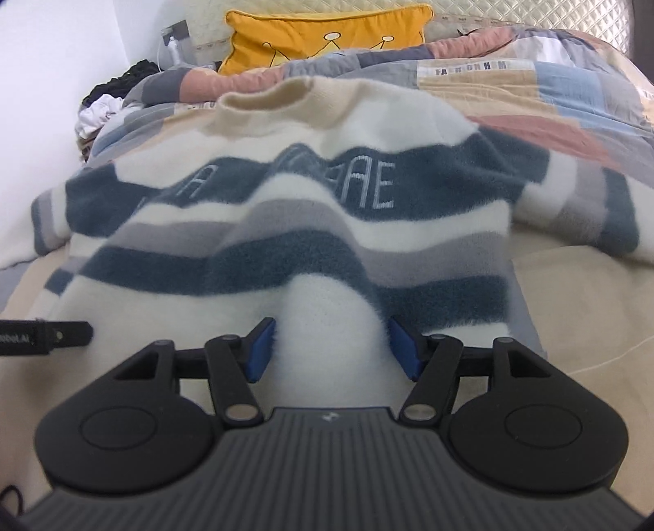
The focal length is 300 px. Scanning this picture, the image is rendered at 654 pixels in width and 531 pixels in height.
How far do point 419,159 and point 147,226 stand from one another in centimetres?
22.9

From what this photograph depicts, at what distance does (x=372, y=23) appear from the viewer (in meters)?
0.666

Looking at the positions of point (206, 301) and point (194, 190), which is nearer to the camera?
point (206, 301)

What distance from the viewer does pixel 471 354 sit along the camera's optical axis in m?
0.085

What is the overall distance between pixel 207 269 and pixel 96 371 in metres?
0.112

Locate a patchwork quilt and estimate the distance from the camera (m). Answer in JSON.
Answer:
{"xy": [531, 82], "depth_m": 0.405}

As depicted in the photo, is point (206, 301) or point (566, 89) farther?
point (566, 89)

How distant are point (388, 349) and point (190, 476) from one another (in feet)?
0.316

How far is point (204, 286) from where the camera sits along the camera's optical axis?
18.1 centimetres

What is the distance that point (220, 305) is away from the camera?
0.171m

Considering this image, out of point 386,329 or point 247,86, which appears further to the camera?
point 247,86

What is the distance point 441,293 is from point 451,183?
0.312 feet

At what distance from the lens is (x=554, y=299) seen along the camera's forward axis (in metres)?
0.147

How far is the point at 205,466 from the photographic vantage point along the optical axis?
0.130 ft

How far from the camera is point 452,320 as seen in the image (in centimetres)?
14.4

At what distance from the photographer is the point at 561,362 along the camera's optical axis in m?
0.118

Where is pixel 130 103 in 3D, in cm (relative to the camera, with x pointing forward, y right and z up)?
(62.8, -56.2, 41.7)

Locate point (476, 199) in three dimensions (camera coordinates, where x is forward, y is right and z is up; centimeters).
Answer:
(19.0, 9.9, 3.7)

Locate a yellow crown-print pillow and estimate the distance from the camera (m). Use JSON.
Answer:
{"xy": [327, 36], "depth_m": 0.688}
